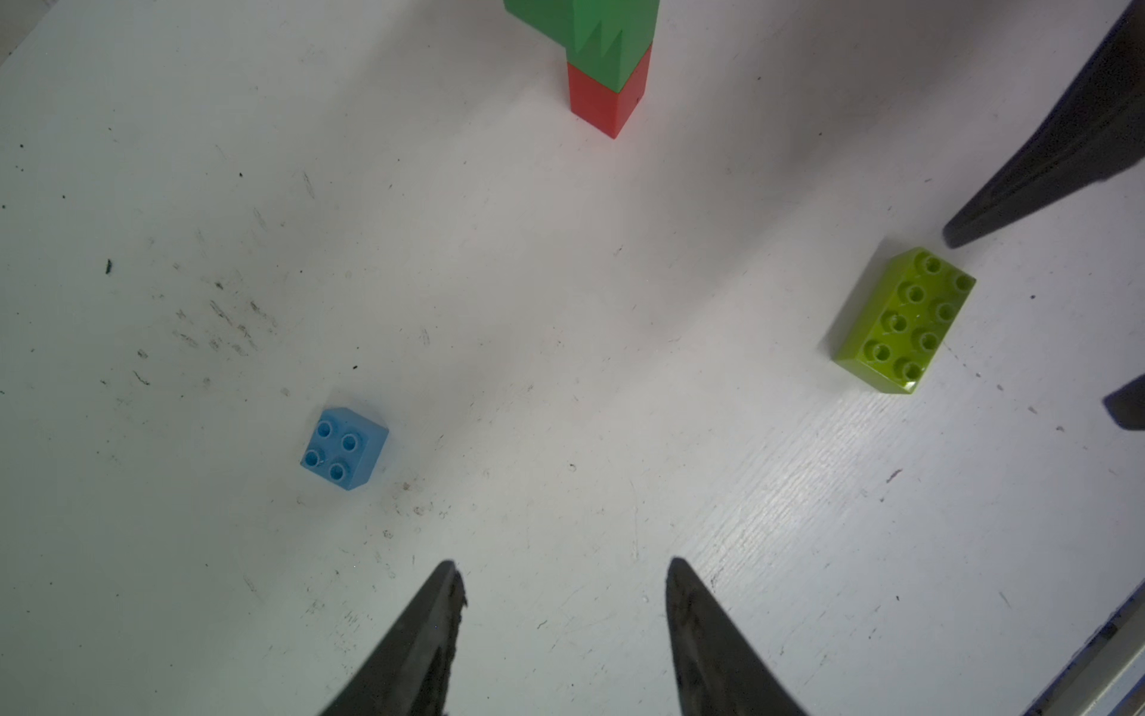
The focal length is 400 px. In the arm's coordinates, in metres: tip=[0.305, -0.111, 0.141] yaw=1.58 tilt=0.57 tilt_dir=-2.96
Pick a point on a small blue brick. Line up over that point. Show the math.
Small blue brick: pixel (343, 447)
Going straight down, the gripper lands at: (592, 469)
Offset right in the picture ≈ -0.131 m
Offset up in the picture ≈ 0.013 m
Picture right, in the arm's axes = (cos(yaw), sin(yaw)) = (cos(1.58), sin(1.58)) = (-0.009, 1.000)
Picture up, in the arm's axes = (-sin(yaw), cos(yaw)) = (-1.000, -0.009)
Move = offset right × picture right + offset up × picture up = -0.131 × (-0.009, 1.000) + 0.013 × (-1.000, -0.009) = (-0.012, -0.131) m
Target = tip + move = (0.305, -0.111) + (-0.012, -0.131) = (0.293, -0.242) m
Distance to move = √((-0.012)² + (-0.131)²) = 0.132 m
Lined up to begin with (within 0.02 m)? 0.132 ≥ 0.02, so no
